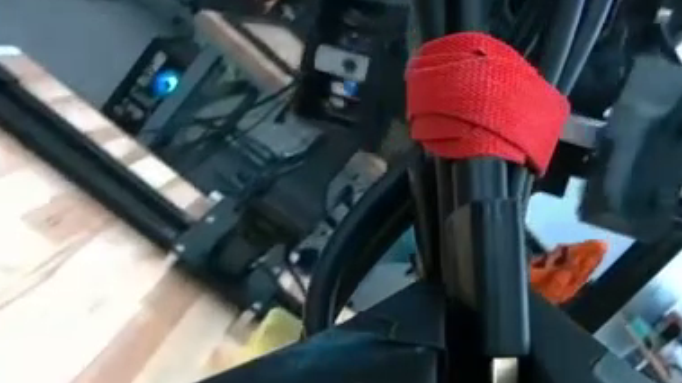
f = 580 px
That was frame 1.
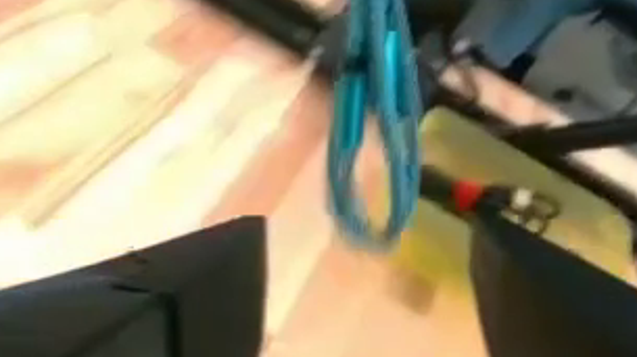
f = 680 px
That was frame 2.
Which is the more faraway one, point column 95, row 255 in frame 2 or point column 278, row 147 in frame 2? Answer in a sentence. Of point column 95, row 255 in frame 2 and point column 278, row 147 in frame 2, the more remote from the camera is point column 278, row 147 in frame 2.
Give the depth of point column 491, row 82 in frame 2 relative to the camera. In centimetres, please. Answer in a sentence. The scene depth at point column 491, row 82 in frame 2 is 80.4 centimeters.
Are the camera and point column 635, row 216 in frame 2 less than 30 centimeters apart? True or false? false
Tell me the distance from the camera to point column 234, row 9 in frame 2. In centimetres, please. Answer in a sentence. The picture puts point column 234, row 9 in frame 2 at a depth of 66.3 centimeters.
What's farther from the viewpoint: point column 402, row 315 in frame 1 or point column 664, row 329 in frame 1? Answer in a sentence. Checking point column 402, row 315 in frame 1 against point column 664, row 329 in frame 1, the farther from the camera turns out to be point column 664, row 329 in frame 1.
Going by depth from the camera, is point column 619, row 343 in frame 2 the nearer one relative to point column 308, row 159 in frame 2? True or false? true
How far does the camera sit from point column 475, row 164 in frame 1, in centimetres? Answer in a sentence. Point column 475, row 164 in frame 1 lies at roughly 9.2 centimeters from the camera.
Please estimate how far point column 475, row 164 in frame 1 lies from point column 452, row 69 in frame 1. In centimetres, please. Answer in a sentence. A string stretched from point column 475, row 164 in frame 1 to point column 452, row 69 in frame 1 would measure 1.6 centimeters.
